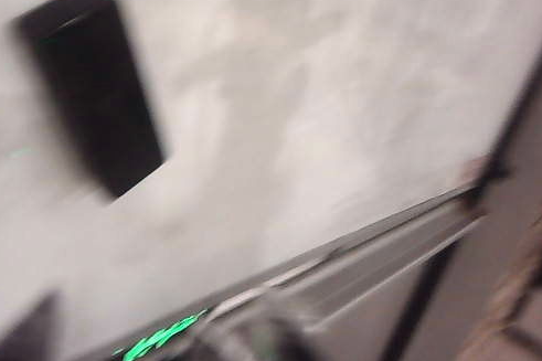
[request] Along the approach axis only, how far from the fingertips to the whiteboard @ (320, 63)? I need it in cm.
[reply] 34.3 cm.
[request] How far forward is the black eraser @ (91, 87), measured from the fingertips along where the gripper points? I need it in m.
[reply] 0.162 m more.
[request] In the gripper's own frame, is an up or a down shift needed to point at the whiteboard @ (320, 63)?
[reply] Move down.
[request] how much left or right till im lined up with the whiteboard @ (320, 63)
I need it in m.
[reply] 0.105 m right or so.
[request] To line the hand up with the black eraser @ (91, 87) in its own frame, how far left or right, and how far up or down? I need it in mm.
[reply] Move 52 mm left and 35 mm down.
